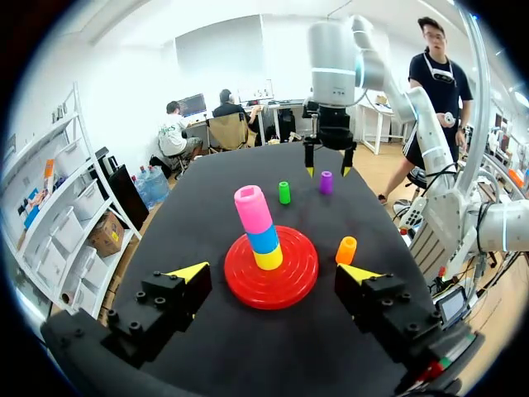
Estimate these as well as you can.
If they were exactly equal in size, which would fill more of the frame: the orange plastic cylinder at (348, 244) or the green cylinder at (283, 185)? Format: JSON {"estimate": "the orange plastic cylinder"}
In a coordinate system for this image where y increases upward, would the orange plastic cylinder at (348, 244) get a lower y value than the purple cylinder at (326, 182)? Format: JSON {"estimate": "yes"}
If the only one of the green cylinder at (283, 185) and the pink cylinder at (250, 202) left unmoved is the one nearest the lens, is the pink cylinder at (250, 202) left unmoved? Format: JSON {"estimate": "yes"}
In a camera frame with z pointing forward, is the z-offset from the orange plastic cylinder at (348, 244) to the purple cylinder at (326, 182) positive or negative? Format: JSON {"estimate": "positive"}
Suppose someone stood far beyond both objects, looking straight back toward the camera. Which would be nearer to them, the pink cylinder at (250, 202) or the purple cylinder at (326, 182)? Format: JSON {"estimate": "the purple cylinder"}
